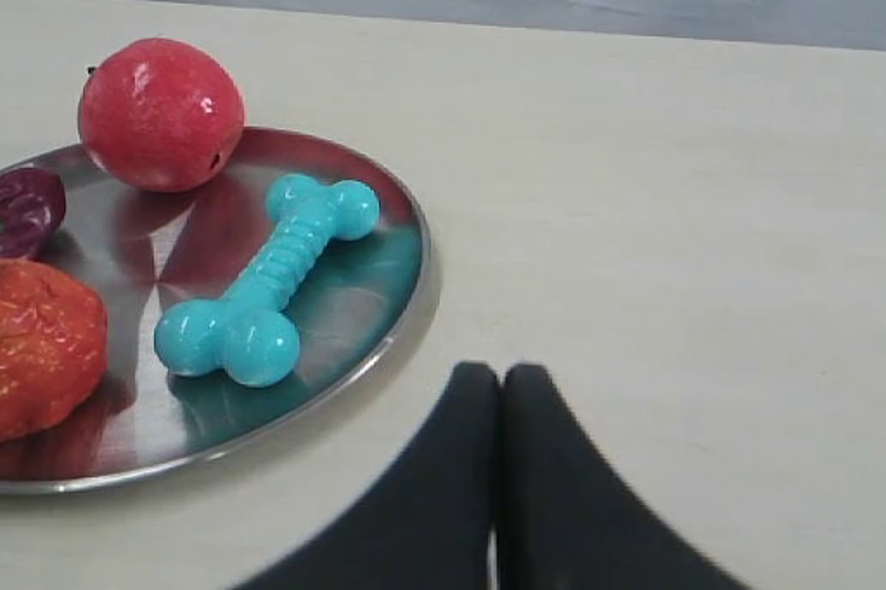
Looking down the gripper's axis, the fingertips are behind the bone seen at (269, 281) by 25 cm.
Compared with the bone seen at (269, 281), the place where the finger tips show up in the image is lower.
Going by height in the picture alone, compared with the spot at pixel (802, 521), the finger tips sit higher.
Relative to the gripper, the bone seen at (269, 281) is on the left.
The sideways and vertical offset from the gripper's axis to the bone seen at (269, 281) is 9 cm left and 9 cm down.
